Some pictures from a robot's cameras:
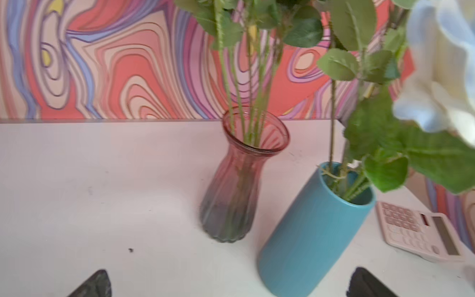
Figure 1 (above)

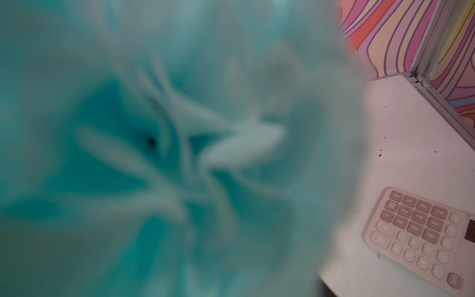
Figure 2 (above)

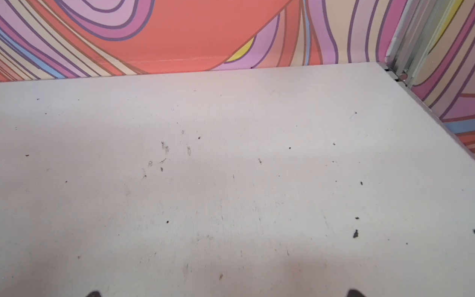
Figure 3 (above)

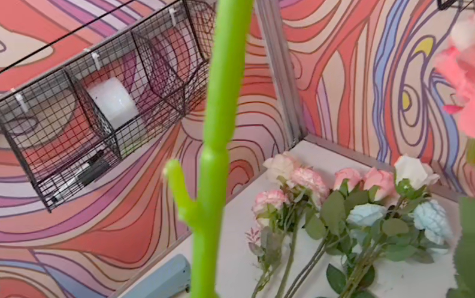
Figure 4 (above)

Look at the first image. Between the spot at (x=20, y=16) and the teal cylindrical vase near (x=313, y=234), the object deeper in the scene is the spot at (x=20, y=16).
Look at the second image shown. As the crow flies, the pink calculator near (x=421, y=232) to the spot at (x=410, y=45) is 49.5 cm.
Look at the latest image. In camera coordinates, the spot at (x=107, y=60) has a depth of 63.2 cm.
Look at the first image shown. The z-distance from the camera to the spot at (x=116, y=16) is 50.3 cm.
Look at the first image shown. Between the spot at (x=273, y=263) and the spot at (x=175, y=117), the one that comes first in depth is the spot at (x=273, y=263).
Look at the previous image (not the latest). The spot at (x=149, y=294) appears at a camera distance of 16.5 cm.
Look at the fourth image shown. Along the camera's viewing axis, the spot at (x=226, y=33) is 6.3 cm out.
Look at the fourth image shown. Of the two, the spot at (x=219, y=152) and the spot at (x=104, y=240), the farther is the spot at (x=104, y=240).
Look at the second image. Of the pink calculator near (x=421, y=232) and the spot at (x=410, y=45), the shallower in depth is the pink calculator near (x=421, y=232).
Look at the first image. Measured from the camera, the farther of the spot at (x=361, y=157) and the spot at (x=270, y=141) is the spot at (x=270, y=141).
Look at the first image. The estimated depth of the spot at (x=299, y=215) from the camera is 31.5 cm.
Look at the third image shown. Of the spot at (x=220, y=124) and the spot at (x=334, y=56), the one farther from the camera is the spot at (x=334, y=56).
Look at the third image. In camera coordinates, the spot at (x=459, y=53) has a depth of 35.2 cm.
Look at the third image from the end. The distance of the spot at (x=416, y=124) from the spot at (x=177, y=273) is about 56.6 cm.
